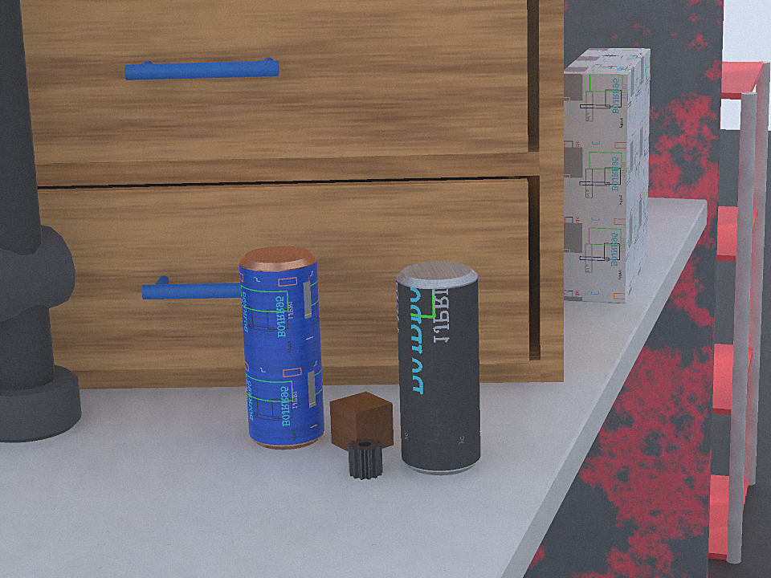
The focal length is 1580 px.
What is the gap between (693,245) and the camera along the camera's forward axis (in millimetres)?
1673

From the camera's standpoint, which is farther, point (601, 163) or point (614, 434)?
point (614, 434)

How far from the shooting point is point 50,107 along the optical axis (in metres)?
1.151

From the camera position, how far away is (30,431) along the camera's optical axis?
3.655 ft

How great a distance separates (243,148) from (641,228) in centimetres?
48.1

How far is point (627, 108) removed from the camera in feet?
4.427

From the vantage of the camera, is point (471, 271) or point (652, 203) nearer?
point (471, 271)

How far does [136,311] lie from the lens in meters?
1.192

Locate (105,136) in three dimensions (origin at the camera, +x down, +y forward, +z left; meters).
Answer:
(-0.112, 1.155, 0.205)

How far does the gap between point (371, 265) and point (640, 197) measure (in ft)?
1.280

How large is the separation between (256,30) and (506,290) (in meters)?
0.265

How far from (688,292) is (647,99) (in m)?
0.384

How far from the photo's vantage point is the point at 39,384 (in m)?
1.127

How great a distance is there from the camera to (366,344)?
119.2cm

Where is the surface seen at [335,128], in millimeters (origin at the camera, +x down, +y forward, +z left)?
(-117, 1146, 37)

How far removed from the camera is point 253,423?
3.583 feet

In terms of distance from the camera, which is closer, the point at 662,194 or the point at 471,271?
the point at 471,271
